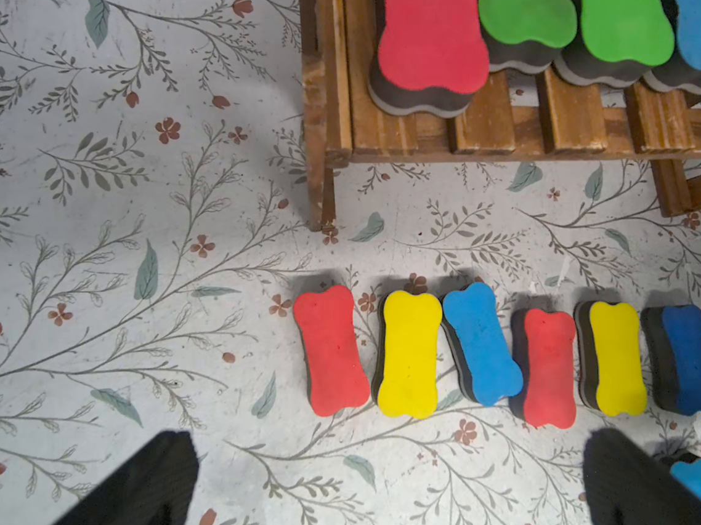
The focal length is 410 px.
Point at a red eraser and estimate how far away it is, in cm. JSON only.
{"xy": [323, 312], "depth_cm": 25.5}
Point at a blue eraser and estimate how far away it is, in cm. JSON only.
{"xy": [488, 372], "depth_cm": 26.7}
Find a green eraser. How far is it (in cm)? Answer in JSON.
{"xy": [525, 5], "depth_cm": 14.8}
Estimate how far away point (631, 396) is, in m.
0.282
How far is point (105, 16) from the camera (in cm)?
29.0
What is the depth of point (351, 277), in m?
0.284
